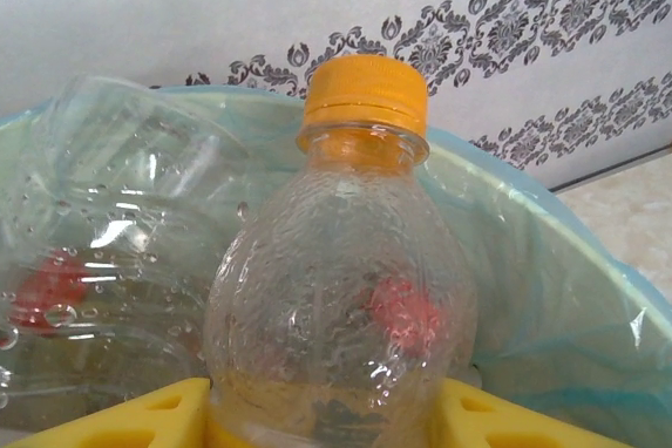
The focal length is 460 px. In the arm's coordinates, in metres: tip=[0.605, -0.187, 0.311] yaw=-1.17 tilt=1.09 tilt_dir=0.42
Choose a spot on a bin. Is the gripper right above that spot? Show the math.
Bin: pixel (569, 306)
Going straight down, the gripper lands at: (318, 406)
Error right in the image ≈ 0.059 m
Error up in the image ≈ 0.023 m
Image right, in the arm's axes = (cos(yaw), sin(yaw)) = (cos(-1.17), sin(-1.17)) = (0.390, -0.921)
Image up, in the arm's axes = (-sin(yaw), cos(yaw)) = (0.921, 0.390)
Move = error right × image right + error up × image up = 0.059 × (0.390, -0.921) + 0.023 × (0.921, 0.390) = (0.044, -0.045) m
Goal = tip + move = (0.605, -0.187) + (0.044, -0.045) = (0.649, -0.232) m
Length of the move = √(0.044² + (-0.045)²) = 0.063 m
Lined up (within 0.02 m)? 0.063 ≥ 0.02, so no
